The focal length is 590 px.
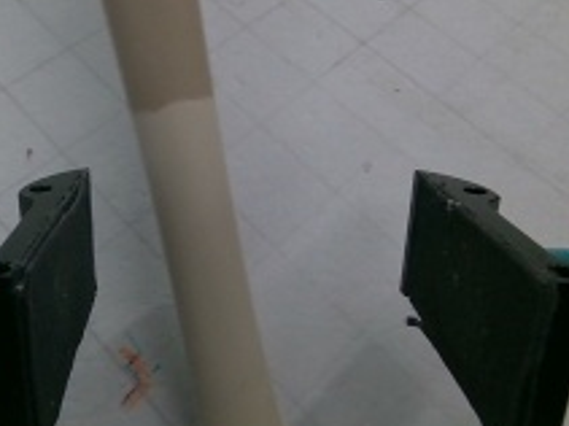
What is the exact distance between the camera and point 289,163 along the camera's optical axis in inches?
5.32

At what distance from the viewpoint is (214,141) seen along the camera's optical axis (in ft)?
0.44

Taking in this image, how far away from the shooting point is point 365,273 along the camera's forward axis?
0.13 metres

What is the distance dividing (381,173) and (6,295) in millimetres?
94

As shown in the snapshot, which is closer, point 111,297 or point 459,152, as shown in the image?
point 111,297

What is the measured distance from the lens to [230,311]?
0.381 feet

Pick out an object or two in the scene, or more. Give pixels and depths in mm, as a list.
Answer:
- wooden spatula [184,187]: 126 mm

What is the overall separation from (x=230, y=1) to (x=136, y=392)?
0.340ft

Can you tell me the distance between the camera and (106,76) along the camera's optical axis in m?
0.14

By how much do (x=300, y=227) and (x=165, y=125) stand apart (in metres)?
0.04

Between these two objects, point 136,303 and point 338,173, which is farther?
point 338,173

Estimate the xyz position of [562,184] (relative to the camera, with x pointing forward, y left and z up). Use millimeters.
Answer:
(146, -63, 7)

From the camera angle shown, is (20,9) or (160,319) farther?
(20,9)

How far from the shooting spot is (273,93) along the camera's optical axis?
0.471ft

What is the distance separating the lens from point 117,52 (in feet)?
0.45

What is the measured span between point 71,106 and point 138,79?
0.69 inches

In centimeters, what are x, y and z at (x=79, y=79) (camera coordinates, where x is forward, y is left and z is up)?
(13.5, 5.0, 3.2)

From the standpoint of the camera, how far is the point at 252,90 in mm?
143
